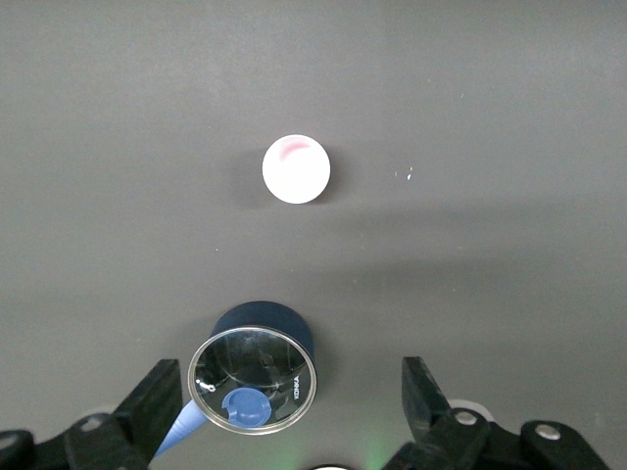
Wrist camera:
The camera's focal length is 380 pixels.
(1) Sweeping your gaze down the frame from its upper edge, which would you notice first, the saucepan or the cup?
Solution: the cup
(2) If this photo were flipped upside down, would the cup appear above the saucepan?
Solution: no
